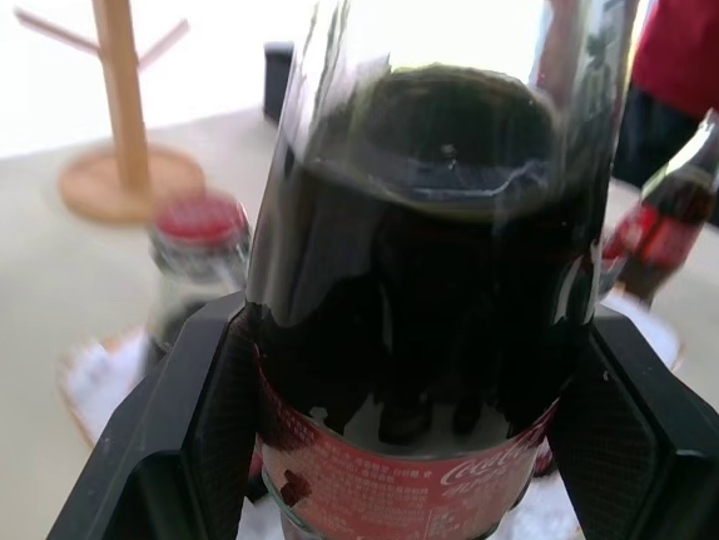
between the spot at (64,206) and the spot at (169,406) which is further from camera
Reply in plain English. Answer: Looking at the spot at (64,206) and the spot at (169,406), the one further back is the spot at (64,206).
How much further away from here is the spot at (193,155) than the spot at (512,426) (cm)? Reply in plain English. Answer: The range offset of the spot at (193,155) beyond the spot at (512,426) is 46.7 centimeters.
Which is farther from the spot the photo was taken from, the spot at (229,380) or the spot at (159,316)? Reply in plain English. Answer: Checking the spot at (229,380) against the spot at (159,316), the farther from the camera turns out to be the spot at (159,316).
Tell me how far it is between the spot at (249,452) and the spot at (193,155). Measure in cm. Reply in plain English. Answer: The estimated distance from the spot at (193,155) to the spot at (249,452) is 50.7 centimeters.
